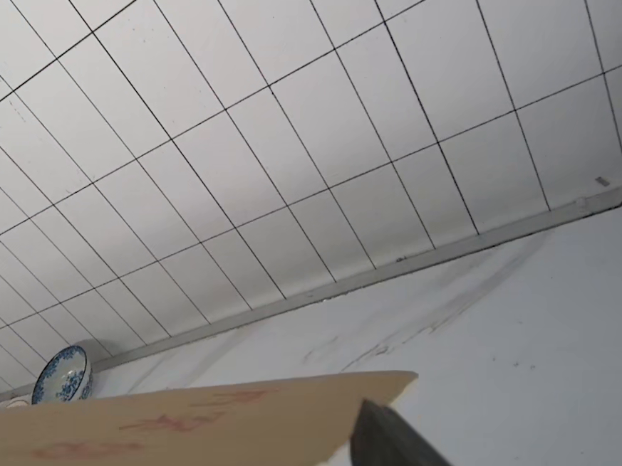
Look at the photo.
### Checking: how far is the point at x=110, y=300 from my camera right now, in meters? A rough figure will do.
0.74 meters

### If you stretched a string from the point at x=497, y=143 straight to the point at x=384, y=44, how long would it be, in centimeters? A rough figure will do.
17 centimeters

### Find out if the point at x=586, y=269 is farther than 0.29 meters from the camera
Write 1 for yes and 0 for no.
1

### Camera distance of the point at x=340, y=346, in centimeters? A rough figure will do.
67 centimeters

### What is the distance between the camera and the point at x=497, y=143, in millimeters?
590 millimeters

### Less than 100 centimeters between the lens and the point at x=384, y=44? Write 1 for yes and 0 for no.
1

